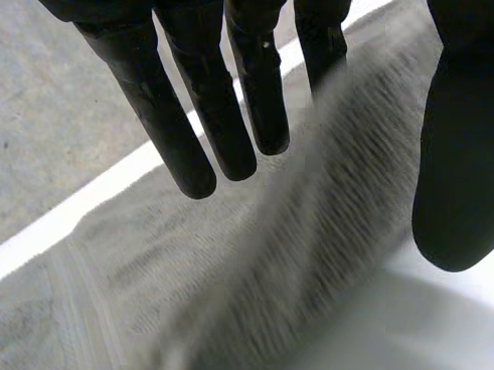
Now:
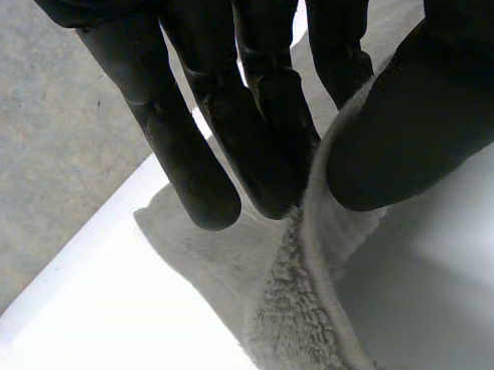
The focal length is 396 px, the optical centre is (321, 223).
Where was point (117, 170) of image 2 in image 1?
[14, 217]
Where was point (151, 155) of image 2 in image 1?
[59, 206]
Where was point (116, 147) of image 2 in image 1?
[18, 193]
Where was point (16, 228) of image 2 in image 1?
out of view
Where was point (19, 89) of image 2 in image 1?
out of view
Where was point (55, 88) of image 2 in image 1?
out of view
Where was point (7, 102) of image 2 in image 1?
out of view
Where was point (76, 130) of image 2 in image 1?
out of view
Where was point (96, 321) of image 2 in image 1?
out of view
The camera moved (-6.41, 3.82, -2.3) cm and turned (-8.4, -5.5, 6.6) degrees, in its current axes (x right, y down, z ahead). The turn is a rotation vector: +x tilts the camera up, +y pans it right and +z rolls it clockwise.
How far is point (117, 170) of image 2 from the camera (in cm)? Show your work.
Match in image 1: (14, 217)
Lens distortion: small
Without the rotation = (14, 217) rotated by (8.4, 5.5, -6.6) degrees = (67, 192)
Disparity in x = 67 − 117 = -50 px
Pixels from centre = 67 − 321 = -254 px
Depth = (focal length × move right − pixels from centre × move ahead) / disparity = (396 × (-6.41) − (-254) × (-2.3)) / (-50) = (-2538.36 − 584.2) / (-50) = -3122.56 / (-50) = 62.5 cm
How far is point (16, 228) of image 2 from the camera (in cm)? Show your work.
Match in image 1: out of view, so can't triangulate
Depth ≈ 56.2 cm
